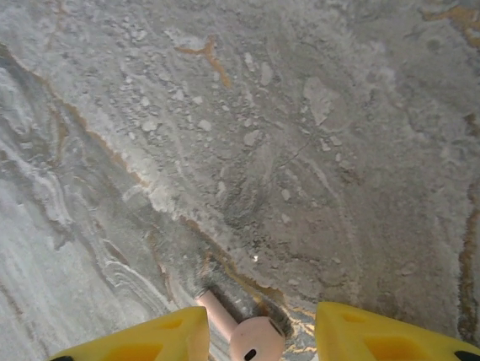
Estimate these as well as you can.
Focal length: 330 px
Before grasping the pale pink earbud at pixel 256,341, what lateral and vertical alignment move is needed? No need to be exact. Write numbers in words.
Answer:
Zero centimetres to the left, one centimetre down
Compute the depth of the pale pink earbud at pixel 256,341 in camera coordinates. No need to be exact. Write numbers in words.
Answer:
Ten centimetres
